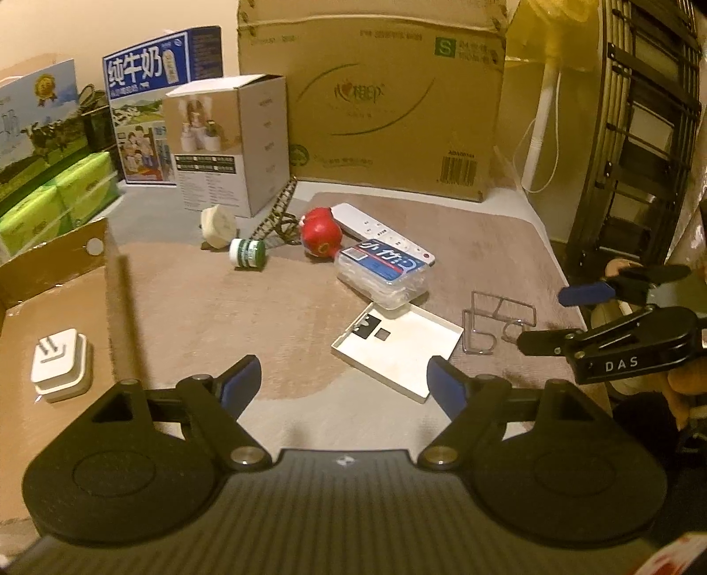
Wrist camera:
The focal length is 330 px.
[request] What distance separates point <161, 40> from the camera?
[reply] 35.5 centimeters
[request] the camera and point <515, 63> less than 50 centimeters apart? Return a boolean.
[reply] False
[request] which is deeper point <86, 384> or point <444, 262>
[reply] Point <444, 262>
